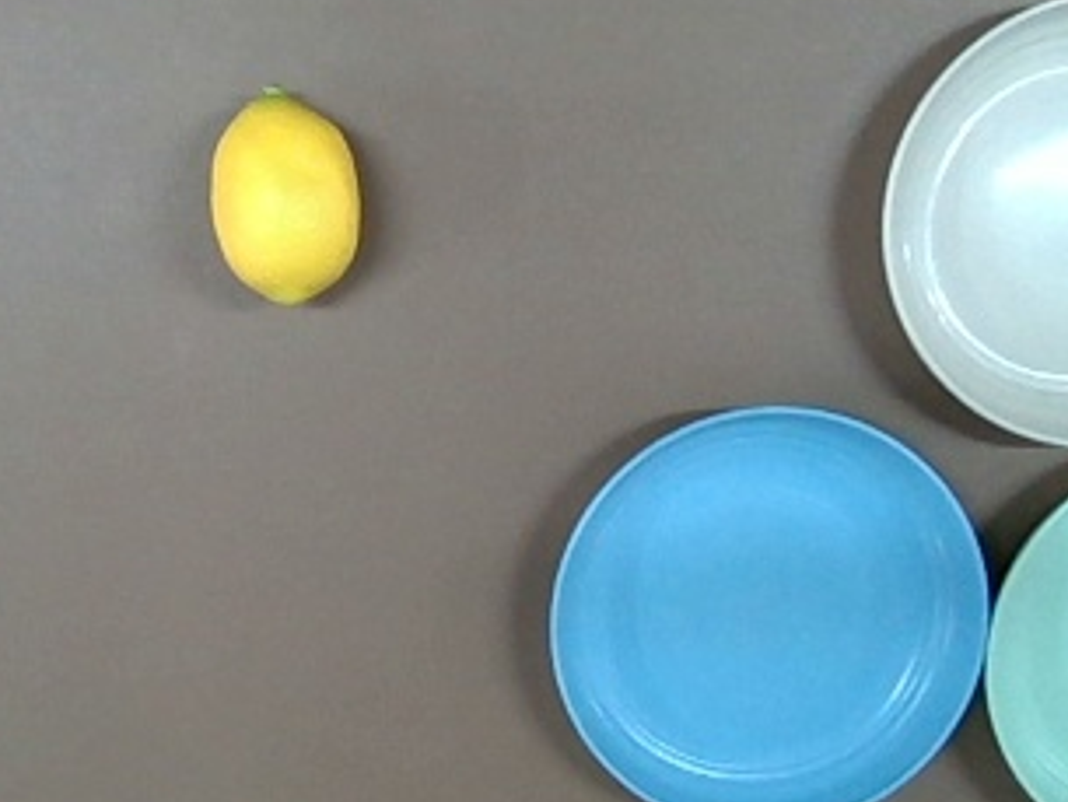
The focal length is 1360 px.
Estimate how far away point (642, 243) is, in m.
0.617
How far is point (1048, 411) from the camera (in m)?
0.608
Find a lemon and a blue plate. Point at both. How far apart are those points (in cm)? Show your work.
Lemon: at (285, 180), depth ≈ 55.8 cm
Blue plate: at (775, 583), depth ≈ 62.9 cm
Offset across the image ≈ 28.4 cm
Depth offset = 62.9 - 55.8 = 7.1 cm
Distance = √(offset across the image² + depth offset²) = √(28.4² + 7.1²) = 29.3 cm
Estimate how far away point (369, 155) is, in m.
0.613
